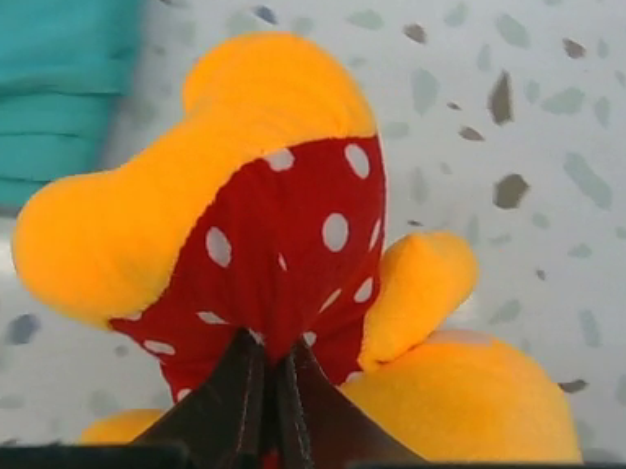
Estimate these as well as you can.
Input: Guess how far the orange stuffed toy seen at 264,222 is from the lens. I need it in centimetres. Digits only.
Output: 12
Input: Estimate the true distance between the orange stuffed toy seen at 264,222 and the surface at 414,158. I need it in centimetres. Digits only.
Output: 20
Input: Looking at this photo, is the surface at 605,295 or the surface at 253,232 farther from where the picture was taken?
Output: surface at 605,295
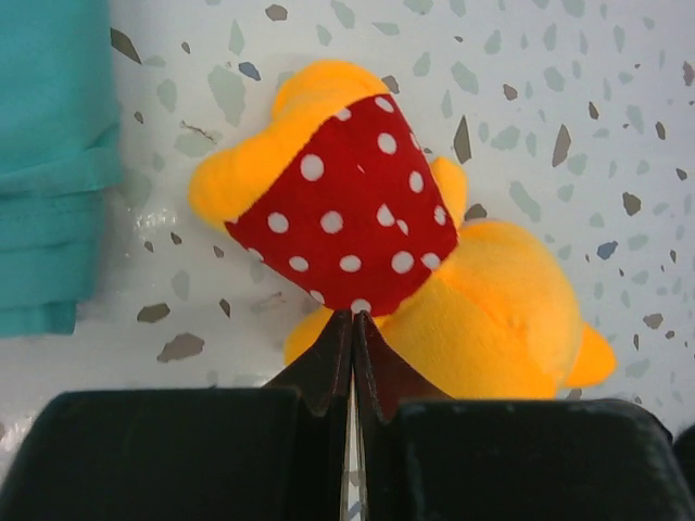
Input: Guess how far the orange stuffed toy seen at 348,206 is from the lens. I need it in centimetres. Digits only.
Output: 15
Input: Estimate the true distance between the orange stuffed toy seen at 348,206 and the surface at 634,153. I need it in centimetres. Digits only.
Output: 25
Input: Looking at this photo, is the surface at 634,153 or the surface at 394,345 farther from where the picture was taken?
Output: surface at 634,153
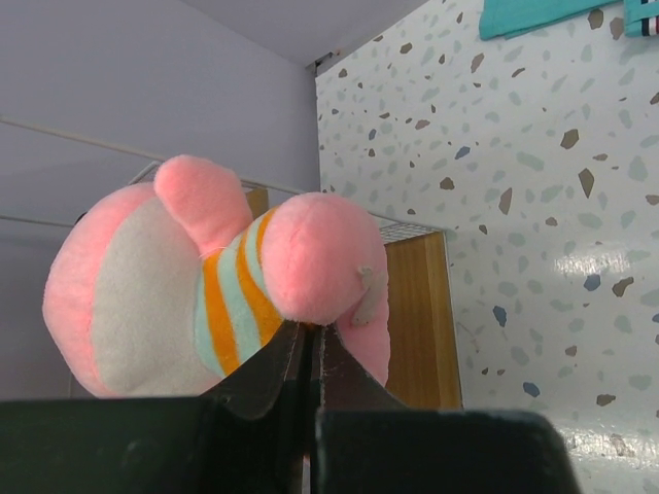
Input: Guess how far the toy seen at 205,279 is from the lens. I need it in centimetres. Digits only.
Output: 16
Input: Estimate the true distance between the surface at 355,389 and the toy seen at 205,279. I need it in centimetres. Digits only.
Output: 10
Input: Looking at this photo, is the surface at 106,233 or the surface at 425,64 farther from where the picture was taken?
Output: surface at 425,64
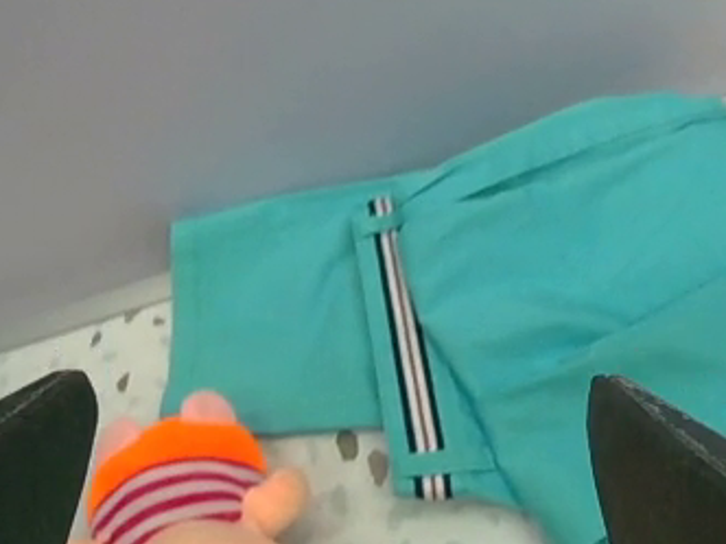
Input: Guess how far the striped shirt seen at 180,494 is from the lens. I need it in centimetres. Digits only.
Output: 42
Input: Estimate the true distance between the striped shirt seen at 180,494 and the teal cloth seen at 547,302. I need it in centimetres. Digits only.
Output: 22
